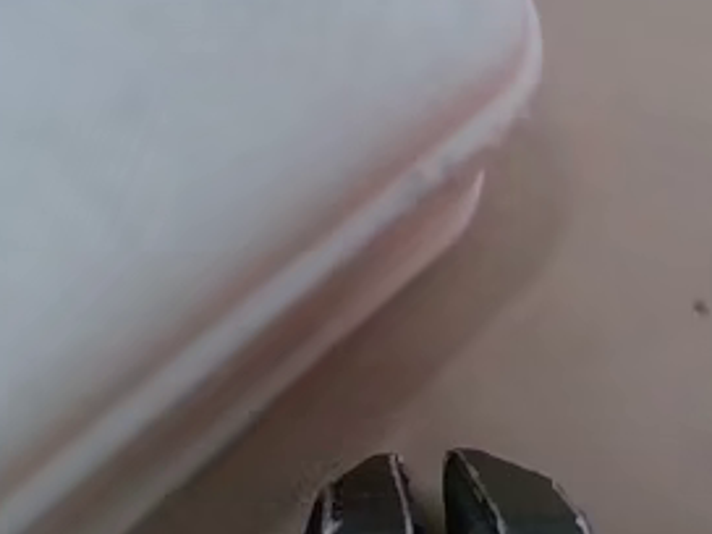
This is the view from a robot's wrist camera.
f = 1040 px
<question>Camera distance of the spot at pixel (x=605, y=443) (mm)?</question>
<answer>108 mm</answer>
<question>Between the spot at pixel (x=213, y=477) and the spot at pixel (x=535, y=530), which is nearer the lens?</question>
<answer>the spot at pixel (x=535, y=530)</answer>
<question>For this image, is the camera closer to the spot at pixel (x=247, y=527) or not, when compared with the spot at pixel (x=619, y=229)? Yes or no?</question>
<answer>yes</answer>
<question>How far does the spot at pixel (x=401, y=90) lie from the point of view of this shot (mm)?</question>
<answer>88 mm</answer>
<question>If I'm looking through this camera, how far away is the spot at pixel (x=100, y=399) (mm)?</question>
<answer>74 mm</answer>
